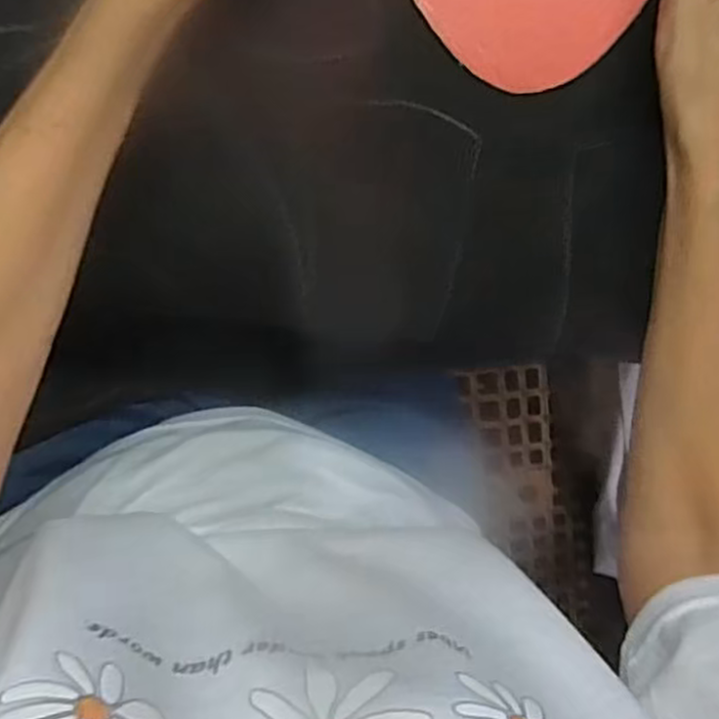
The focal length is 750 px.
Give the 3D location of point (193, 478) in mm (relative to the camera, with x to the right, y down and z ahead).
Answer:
(-91, 66, 437)

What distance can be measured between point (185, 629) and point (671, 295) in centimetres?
27.6

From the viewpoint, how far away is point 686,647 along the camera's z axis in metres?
0.302

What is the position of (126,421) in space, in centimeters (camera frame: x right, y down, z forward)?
(-14.5, 3.9, 49.7)

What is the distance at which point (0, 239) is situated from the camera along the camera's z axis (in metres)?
0.301

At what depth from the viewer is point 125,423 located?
1.623 feet

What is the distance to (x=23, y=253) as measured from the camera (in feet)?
1.005

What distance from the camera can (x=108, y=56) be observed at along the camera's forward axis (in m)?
0.315

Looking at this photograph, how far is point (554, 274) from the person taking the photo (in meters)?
0.411

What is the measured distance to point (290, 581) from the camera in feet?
1.127

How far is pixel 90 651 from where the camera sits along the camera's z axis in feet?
0.821

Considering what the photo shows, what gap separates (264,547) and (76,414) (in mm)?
190

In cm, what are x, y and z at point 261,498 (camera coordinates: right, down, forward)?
(-5.3, 7.9, 43.8)

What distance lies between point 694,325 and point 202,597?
263 millimetres

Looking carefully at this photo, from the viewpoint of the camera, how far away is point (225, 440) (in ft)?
1.502

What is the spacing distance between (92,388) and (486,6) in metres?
0.334
